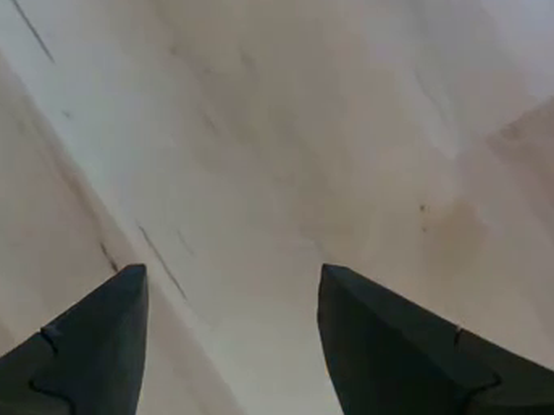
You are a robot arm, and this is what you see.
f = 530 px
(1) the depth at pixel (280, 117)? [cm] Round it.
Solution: 15cm
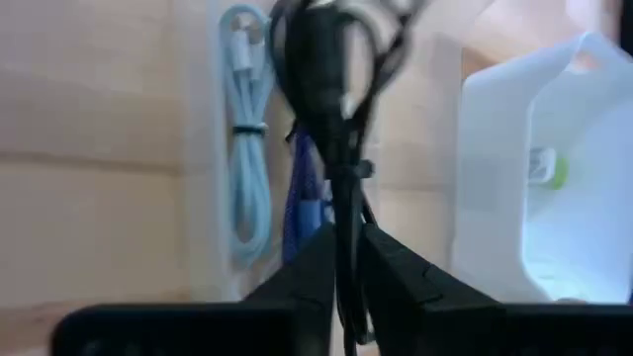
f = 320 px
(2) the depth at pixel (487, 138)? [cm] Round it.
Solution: 24cm
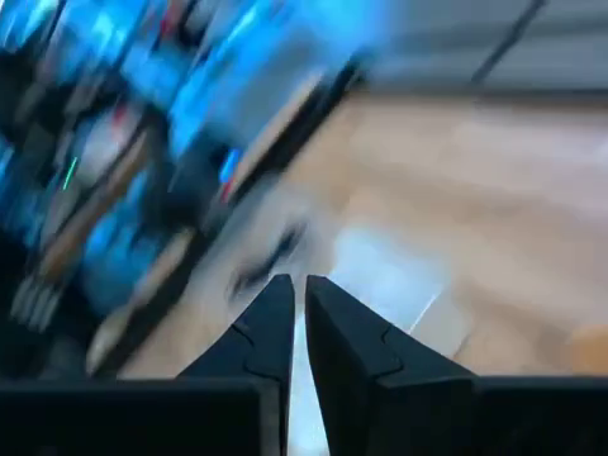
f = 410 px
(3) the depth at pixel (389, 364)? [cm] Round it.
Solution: 6cm
